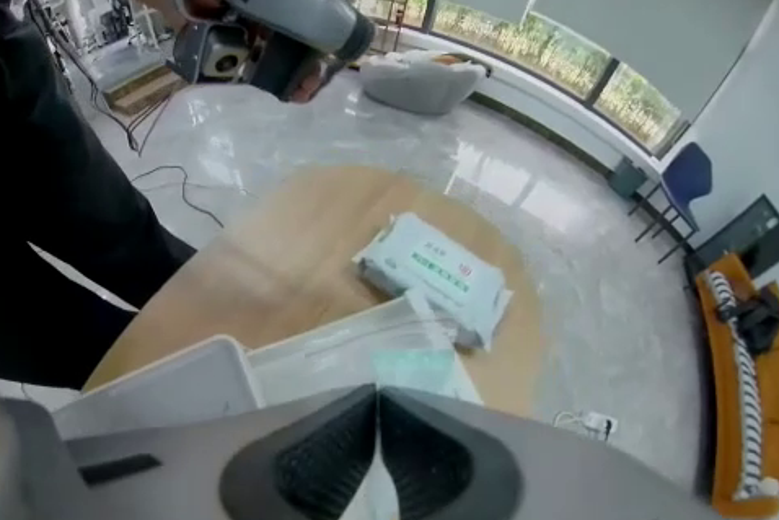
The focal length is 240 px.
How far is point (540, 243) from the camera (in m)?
1.18
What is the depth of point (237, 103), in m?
1.40
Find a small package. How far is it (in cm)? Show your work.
Location: (408, 255)
Edge pixels: (377, 235), (498, 321)
Apparent size = √((498 − 377)² + (321 − 235)²) = 148 px
Real size ≈ 19.9 cm
Distance = focal length × real size ÷ apparent size = 240 × 19.9 ÷ 148 = 32.3 cm
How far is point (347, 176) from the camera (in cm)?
45.0
